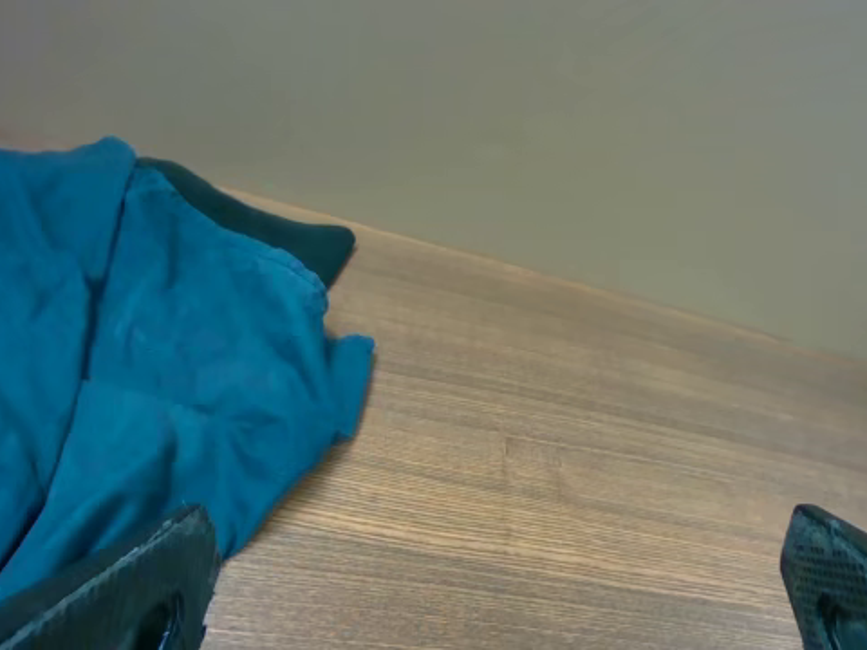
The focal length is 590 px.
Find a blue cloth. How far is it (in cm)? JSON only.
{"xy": [145, 387], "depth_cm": 30.7}
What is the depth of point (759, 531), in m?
0.390
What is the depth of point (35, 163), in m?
0.390
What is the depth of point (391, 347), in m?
0.433
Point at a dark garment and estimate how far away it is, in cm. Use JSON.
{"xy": [320, 244], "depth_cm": 51.2}
